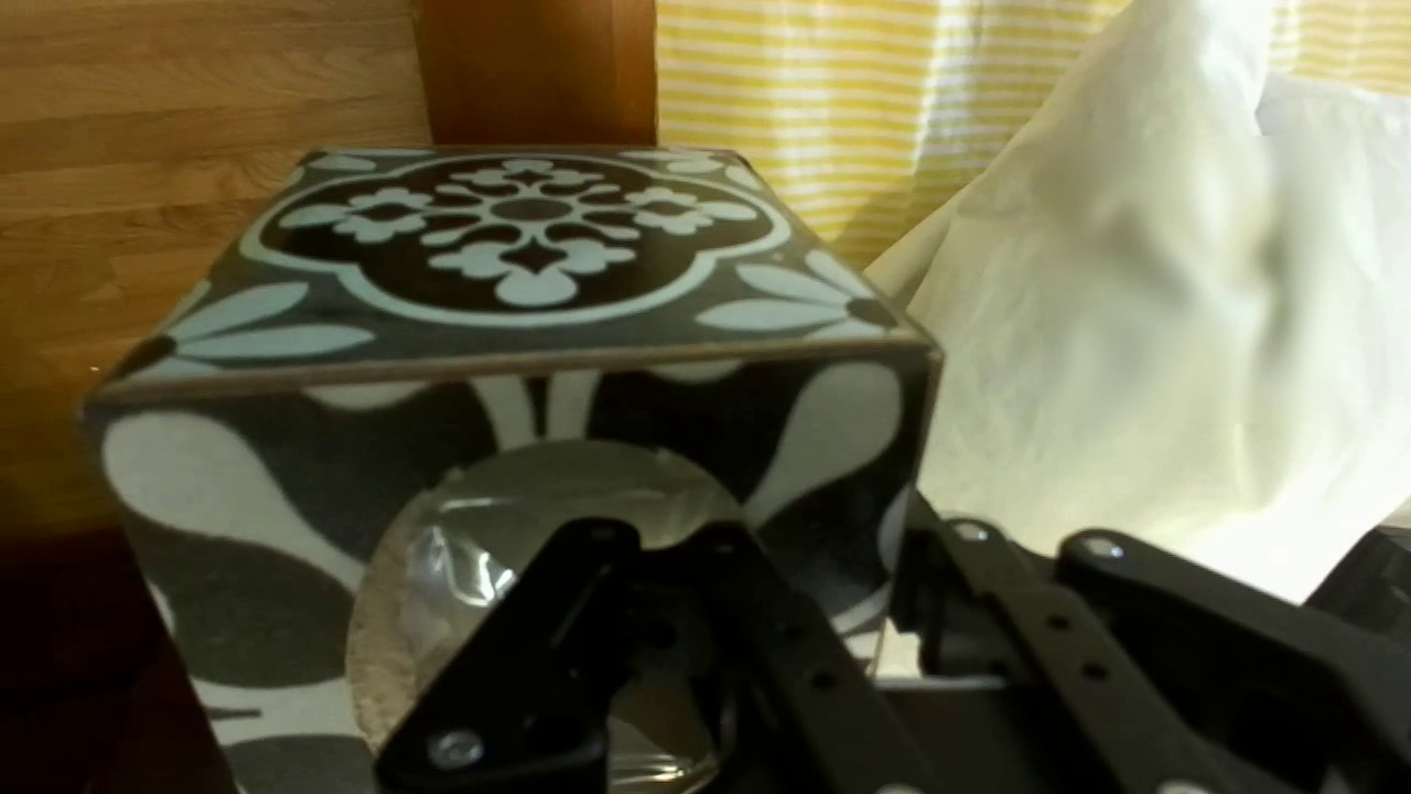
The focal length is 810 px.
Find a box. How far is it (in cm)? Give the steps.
Position in the image: (472, 304)
Endpoints: (132, 540), (876, 296)
Size in pixels = sqrt((876 - 132)^2 + (540 - 296)^2) = 783 px
Real size: about 11.5 cm
Distance from the camera = focal length * real size / size in pixels = 810 * 11.5 / 783 = 11.9 cm
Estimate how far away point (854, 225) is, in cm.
38.1
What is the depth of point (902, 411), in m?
0.126
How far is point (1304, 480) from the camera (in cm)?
26.3
